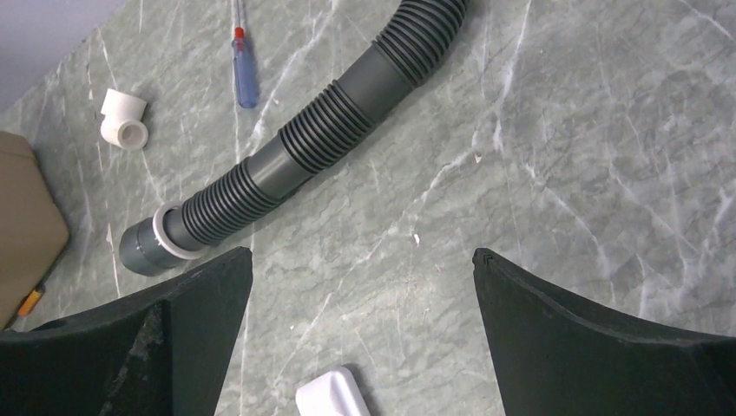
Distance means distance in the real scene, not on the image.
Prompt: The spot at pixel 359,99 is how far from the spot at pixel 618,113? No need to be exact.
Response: About 168 mm

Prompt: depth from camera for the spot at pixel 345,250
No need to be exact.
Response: About 301 mm

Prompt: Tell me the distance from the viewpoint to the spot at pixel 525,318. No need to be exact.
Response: About 95 mm

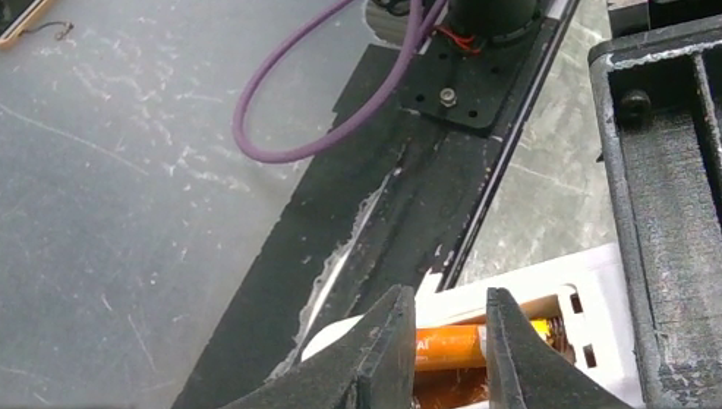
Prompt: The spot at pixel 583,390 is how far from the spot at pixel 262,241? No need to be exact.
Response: About 360 mm

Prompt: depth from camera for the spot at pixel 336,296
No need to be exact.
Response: About 399 mm

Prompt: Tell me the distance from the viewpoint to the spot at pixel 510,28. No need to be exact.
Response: About 442 mm

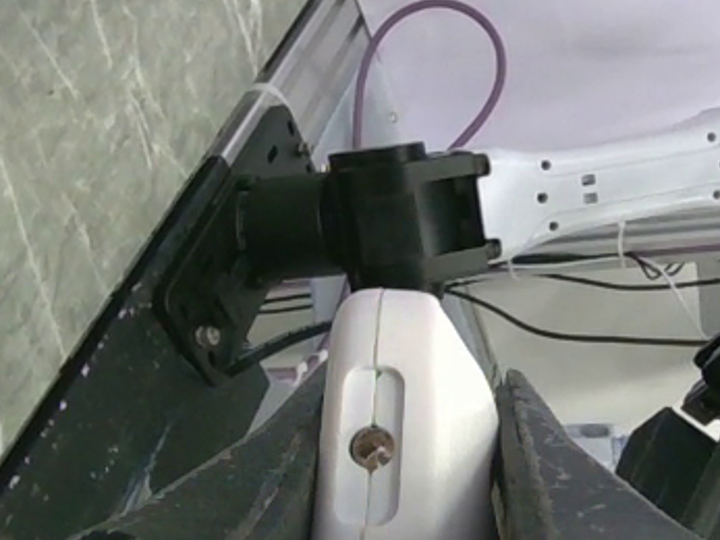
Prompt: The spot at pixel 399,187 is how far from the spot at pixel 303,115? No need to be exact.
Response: About 198 mm

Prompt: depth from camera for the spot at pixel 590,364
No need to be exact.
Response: About 912 mm

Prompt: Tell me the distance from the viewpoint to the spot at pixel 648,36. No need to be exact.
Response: About 715 mm

